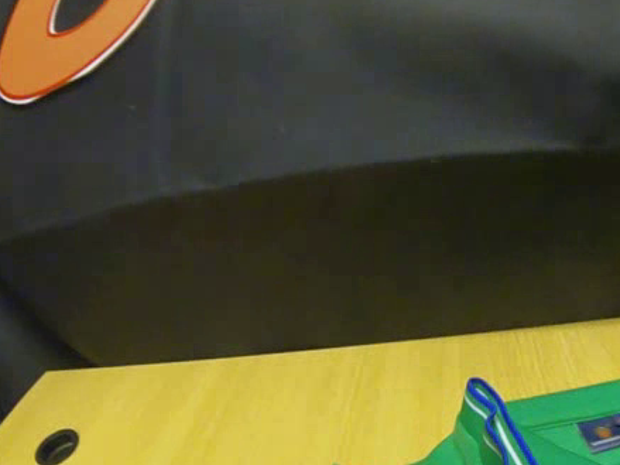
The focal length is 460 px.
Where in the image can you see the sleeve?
(499, 437)

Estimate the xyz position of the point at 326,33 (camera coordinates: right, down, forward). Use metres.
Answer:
(-0.003, -0.146, 0.274)

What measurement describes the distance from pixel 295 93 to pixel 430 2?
106mm

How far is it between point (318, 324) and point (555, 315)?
0.193 m

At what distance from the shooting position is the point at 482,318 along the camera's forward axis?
0.326 m

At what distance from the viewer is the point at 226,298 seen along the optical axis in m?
0.375

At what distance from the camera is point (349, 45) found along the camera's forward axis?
27.4cm

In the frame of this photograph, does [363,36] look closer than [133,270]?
Yes

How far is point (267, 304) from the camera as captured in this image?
36.7 cm

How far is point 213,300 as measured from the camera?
0.377 metres

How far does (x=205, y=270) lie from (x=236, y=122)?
133 mm

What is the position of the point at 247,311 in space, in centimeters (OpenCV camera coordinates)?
(-5.4, 7.1, 37.4)

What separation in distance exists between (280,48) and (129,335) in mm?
310

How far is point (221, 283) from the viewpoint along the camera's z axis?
370 millimetres

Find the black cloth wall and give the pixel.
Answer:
(511, 168)

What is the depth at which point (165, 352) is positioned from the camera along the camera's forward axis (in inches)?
16.05

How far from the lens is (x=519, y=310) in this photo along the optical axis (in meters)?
0.316
